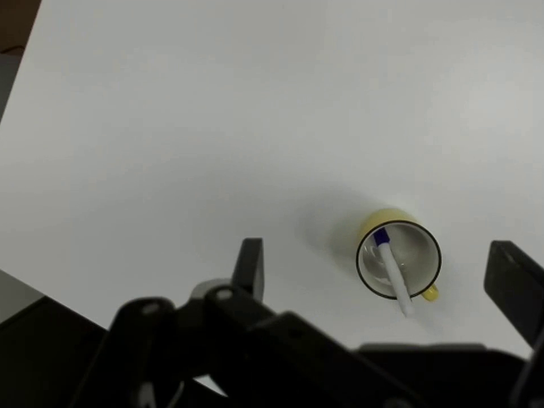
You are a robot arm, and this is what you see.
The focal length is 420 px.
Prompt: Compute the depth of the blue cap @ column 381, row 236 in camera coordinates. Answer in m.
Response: approx. 0.506 m

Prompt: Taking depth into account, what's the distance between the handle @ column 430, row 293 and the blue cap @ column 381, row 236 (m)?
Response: approx. 0.088 m

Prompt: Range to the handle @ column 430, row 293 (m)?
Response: approx. 0.479 m

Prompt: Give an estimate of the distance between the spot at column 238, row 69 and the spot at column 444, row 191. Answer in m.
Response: approx. 0.304 m

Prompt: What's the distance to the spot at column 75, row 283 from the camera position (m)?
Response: approx. 0.647 m

